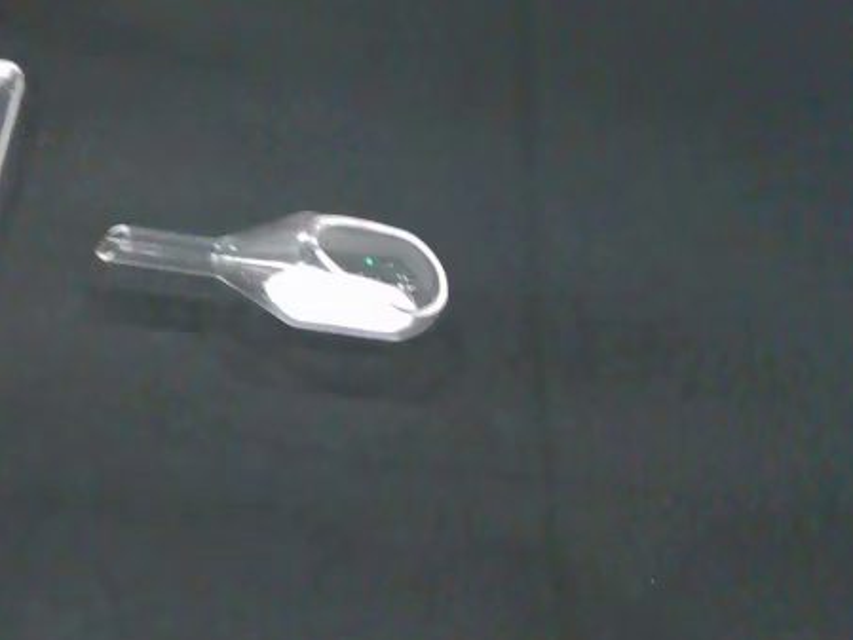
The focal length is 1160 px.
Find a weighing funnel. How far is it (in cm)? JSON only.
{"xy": [308, 282], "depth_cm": 36.4}
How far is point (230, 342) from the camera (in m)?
0.355
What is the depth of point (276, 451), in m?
0.336
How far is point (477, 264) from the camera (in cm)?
38.7
